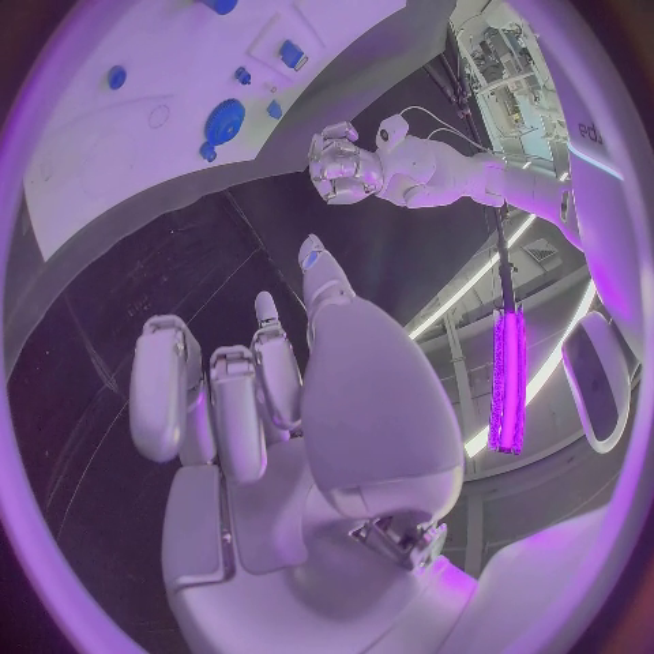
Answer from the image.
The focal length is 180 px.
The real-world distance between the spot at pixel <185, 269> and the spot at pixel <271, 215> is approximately 51.6 cm.
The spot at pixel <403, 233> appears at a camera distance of 102.6 cm.
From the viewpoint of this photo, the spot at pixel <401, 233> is 102.7 cm away.
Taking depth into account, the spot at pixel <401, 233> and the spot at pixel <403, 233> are 1.9 cm apart.
